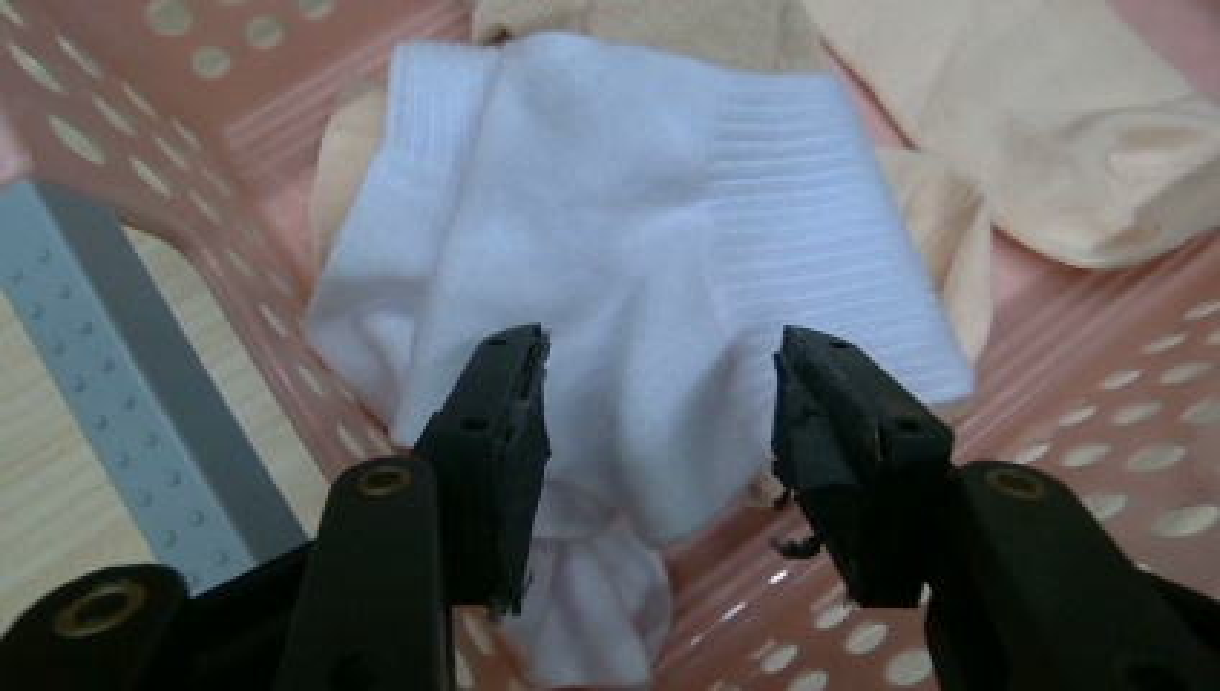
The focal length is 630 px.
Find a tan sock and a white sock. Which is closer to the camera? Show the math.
Tan sock: at (1022, 87), depth ≈ 18.0 cm
White sock: at (671, 223), depth ≈ 11.6 cm
Comparison: 11.6 < 18.0
Closer: white sock
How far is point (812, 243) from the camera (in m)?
0.12
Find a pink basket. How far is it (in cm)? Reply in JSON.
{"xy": [168, 93], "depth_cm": 15.2}
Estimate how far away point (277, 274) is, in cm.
15.1
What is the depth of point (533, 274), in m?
0.11
